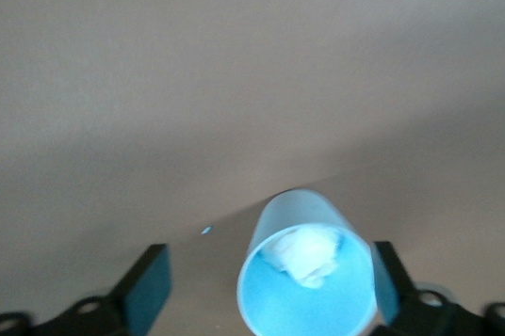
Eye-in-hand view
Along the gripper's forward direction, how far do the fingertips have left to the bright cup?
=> 41 mm
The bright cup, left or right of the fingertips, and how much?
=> 2 mm right
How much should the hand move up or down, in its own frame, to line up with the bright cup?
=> 59 mm down
